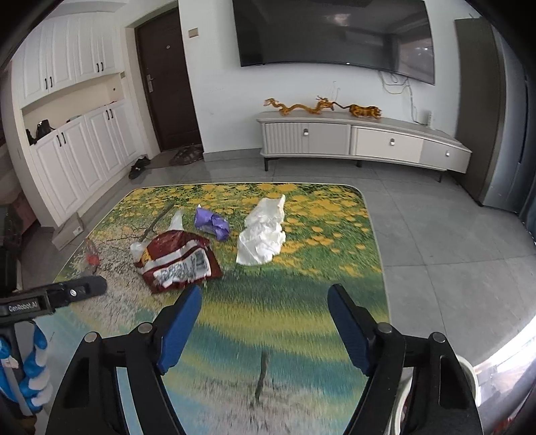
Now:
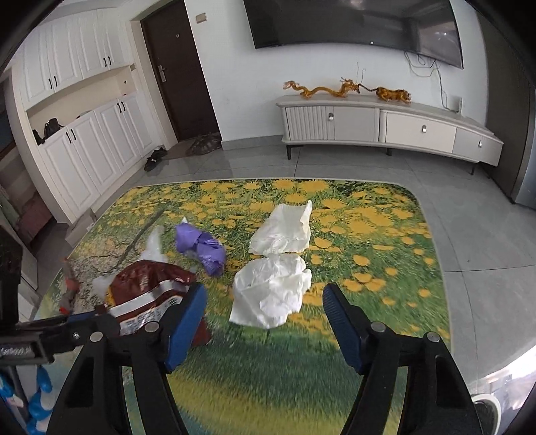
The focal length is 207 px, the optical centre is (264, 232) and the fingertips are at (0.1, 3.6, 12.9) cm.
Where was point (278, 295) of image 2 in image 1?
[266, 243]
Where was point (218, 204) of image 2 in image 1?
[218, 200]
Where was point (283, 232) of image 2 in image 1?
[266, 214]
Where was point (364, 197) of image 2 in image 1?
[322, 194]
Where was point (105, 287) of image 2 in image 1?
[142, 249]
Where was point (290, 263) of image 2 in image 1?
[272, 225]
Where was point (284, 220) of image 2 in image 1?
[267, 207]
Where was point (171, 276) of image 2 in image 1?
[195, 238]
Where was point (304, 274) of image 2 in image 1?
[281, 233]
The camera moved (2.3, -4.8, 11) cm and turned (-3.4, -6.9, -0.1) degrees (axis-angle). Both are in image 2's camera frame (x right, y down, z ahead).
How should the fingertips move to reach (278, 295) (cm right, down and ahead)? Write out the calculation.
Same point in image 1: (266, 243)
Lens distortion: small
Corrected for the turn = (266, 243) rotated by (3.4, 6.9, 0.1) degrees = (291, 231)
Disparity in y = 231 - 295 = -64 px
Pixels from centre = 231 - 232 = -1 px
Depth = (focal length * move down - pixels from centre * move ahead) / disparity = (207 * (-4.8) - (-1) * 11) / (-64) = (-993.6 - (-11)) / (-64) = -982.6 / (-64) = 15.4 cm
Right of the camera = (x - centre x) * depth / focal length = (278 - 264) * 15.4 / 207 = 1.0 cm
Down from the camera = (y - centre y) * depth / focal length = (295 - 232) * 15.4 / 207 = 4.7 cm
From the fingertips = (right, down, depth) - fingertips = (1.0, 4.7, 15.4) - (0.1, 3.6, 12.9) = (0.9, 1.1, 2.5) cm
Would the fingertips close on that exact spot? no
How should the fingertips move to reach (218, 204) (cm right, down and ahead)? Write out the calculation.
Same point in image 1: (218, 200)
Lens distortion: small
Corrected for the turn = (218, 200) rotated by (3.4, 6.9, 0.1) degrees = (243, 188)
Disparity in x = 243 - 218 = 25 px
Pixels from centre = 243 - 264 = -21 px
Depth = (focal length * move right - pixels from centre * move ahead) / disparity = (207 * 2.3 - (-21) * 11) / 25 = (476.1 - (-231)) / 25 = 707.1 / 25 = 28.3 cm
Right of the camera = (x - centre x) * depth / focal length = (218 - 264) * 28.3 / 207 = -6.3 cm
Down from the camera = (y - centre y) * depth / focal length = (204 - 232) * 28.3 / 207 = -3.8 cm
From the fingertips = (right, down, depth) - fingertips = (-6.3, -3.8, 28.3) - (0.1, 3.6, 12.9) = (-6.4, -7.4, 15.4) cm
Would the fingertips close on that exact spot? no
